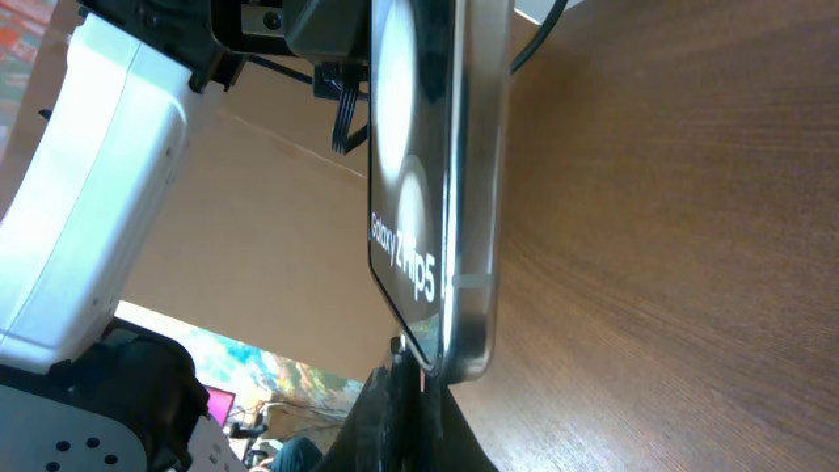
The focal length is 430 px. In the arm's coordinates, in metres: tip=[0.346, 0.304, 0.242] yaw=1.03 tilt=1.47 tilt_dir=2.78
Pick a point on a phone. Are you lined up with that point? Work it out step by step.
Phone: pixel (424, 157)
Where the gripper would land if lowered vertically: below the picture
Error right in the picture ≈ 0.050 m
Error up in the picture ≈ 0.003 m
Picture right, in the arm's axes = (cos(yaw), sin(yaw)) = (cos(1.03), sin(1.03)) = (0.515, 0.857)
Picture up, in the arm's axes = (-sin(yaw), cos(yaw)) = (-0.857, 0.515)
Move = error right × picture right + error up × picture up = 0.050 × (0.515, 0.857) + 0.003 × (-0.857, 0.515) = (0.023, 0.044) m
Target = tip + move = (0.346, 0.304) + (0.023, 0.044) = (0.369, 0.348) m
Length of the move = √(0.023² + 0.044²) = 0.050 m
Lined up (within 0.02 m)? 0.050 ≥ 0.02, so no
